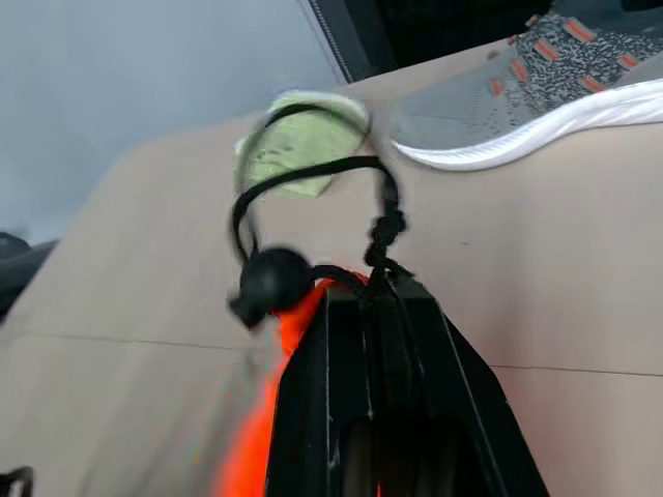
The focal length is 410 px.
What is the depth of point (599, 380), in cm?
23.6
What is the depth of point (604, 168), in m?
0.314
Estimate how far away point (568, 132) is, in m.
0.335
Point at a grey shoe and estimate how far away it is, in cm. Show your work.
Position in the image: (567, 77)
Edges: (517, 36), (546, 143)
Size in the image = sqrt((546 - 517)**2 + (143 - 36)**2) = 111 px
True size ~ 8.8 cm
Depth = focal length * true size / size in the image = 410 * 8.8 / 111 = 32.5 cm
